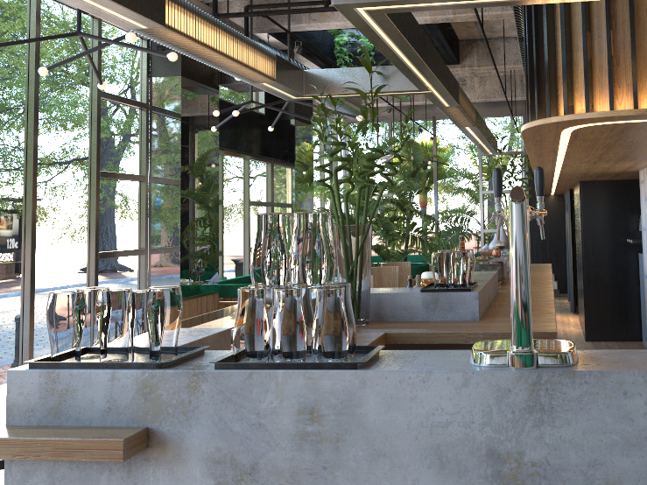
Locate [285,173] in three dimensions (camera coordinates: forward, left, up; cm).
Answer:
(1288, 61, 113)

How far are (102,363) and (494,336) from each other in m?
1.97

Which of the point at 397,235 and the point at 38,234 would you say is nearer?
the point at 38,234

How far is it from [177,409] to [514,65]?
10.6 meters

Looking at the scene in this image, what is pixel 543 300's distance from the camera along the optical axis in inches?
193

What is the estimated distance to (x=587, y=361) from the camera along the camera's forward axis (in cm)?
205

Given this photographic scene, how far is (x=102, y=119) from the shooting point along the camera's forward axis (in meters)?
8.33

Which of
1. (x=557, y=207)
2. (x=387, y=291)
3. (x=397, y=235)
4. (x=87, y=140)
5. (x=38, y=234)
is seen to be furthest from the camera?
(x=557, y=207)

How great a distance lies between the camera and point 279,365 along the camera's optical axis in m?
2.17

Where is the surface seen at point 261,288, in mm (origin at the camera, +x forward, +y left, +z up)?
(2220, 166, -123)

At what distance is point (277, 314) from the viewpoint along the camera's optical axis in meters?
2.21

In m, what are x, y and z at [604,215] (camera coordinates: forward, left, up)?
(9.50, -3.54, 0.31)

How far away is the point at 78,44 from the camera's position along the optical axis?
25.8 feet

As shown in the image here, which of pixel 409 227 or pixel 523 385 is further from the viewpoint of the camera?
pixel 409 227

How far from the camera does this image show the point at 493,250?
7.36 metres

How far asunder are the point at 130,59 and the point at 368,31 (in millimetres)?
6425

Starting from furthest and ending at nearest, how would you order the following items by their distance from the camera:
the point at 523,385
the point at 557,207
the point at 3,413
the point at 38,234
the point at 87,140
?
the point at 557,207
the point at 87,140
the point at 38,234
the point at 3,413
the point at 523,385

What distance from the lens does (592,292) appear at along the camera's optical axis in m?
9.57

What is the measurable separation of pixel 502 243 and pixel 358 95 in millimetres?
3429

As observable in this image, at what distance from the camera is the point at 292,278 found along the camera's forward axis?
2189mm

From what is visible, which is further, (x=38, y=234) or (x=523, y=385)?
(x=38, y=234)

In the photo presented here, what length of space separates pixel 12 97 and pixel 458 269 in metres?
4.63

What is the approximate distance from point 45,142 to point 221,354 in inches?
220
